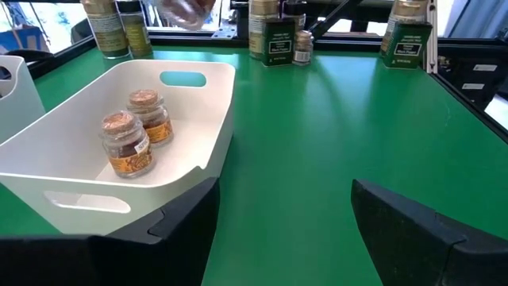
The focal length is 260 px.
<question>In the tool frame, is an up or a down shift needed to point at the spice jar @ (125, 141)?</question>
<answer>down</answer>
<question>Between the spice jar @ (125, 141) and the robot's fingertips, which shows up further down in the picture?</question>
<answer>the robot's fingertips</answer>
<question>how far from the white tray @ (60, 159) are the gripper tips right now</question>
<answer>around 20.5 cm</answer>
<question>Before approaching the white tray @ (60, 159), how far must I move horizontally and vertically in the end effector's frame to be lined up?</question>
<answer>left 17.6 cm and down 2.9 cm</answer>
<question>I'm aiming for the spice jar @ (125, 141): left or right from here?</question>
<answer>left</answer>
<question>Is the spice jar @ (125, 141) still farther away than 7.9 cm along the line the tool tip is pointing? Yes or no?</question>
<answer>yes</answer>
